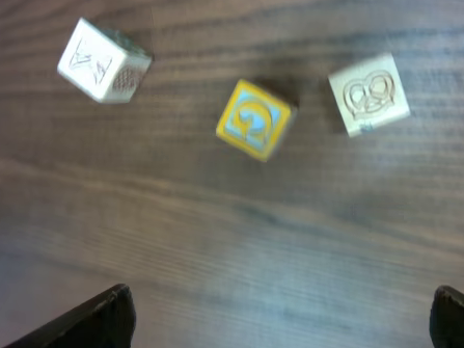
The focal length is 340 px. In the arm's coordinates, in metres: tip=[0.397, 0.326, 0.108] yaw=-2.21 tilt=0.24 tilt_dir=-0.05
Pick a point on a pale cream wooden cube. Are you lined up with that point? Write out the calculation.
Pale cream wooden cube: at (104, 62)
Going straight down, the gripper lands at: (306, 196)
Gap right in the picture ~ -0.105 m
Gap up in the picture ~ 0.075 m
Picture right, in the arm's axes = (cos(yaw), sin(yaw)) = (cos(-2.21), sin(-2.21)) = (-0.597, -0.803)
Picture up, in the arm's axes = (-sin(yaw), cos(yaw)) = (0.803, -0.597)
Move = gap right * picture right + gap up * picture up = -0.105 * (-0.597, -0.803) + 0.075 * (0.803, -0.597) = (0.123, 0.040) m
Goal = tip + move = (0.397, 0.326) + (0.123, 0.040) = (0.520, 0.366) m
Length of the move = sqrt(0.123**2 + 0.040**2) = 0.129 m
Lined up (within 0.02 m)? 0.129 >= 0.02, so no
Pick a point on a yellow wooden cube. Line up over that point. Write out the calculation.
Yellow wooden cube: at (256, 118)
Going straight down, the gripper lands at: (306, 196)
Gap right in the picture ~ -0.024 m
Gap up in the picture ~ 0.047 m
Picture right, in the arm's axes = (cos(yaw), sin(yaw)) = (cos(-2.21), sin(-2.21)) = (-0.597, -0.803)
Picture up, in the arm's axes = (-sin(yaw), cos(yaw)) = (0.803, -0.597)
Move = gap right * picture right + gap up * picture up = -0.024 * (-0.597, -0.803) + 0.047 * (0.803, -0.597) = (0.052, -0.009) m
Goal = tip + move = (0.397, 0.326) + (0.052, -0.009) = (0.449, 0.317) m
Length of the move = sqrt(0.052**2 + (-0.009)**2) = 0.053 m
Lined up already (within 0.02 m)? 0.053 >= 0.02, so no
